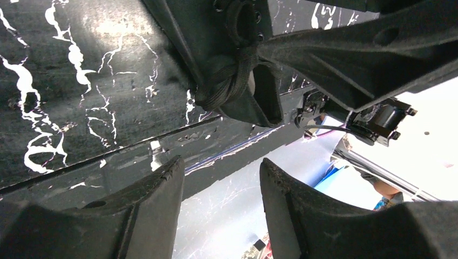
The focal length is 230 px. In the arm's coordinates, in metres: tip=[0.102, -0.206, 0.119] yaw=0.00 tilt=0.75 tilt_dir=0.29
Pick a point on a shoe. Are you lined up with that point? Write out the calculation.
Shoe: at (215, 29)
Going straight down, the gripper lands at: (143, 95)
Error right in the image ≈ 0.054 m
Error up in the image ≈ 0.056 m
Image right, in the arm's axes = (cos(yaw), sin(yaw)) = (cos(0.00), sin(0.00)) = (1.000, 0.000)
Image up, in the arm's axes = (-sin(yaw), cos(yaw)) = (0.000, 1.000)
Move = error right · image right + error up · image up = 0.054 · (1.000, 0.000) + 0.056 · (0.000, 1.000) = (0.054, 0.056) m
New position = tip + move = (0.102, -0.206) + (0.054, 0.056) = (0.156, -0.150) m
Distance to move = √(0.054² + 0.056²) = 0.078 m
Lined up (within 0.02 m)? 0.078 ≥ 0.02, so no
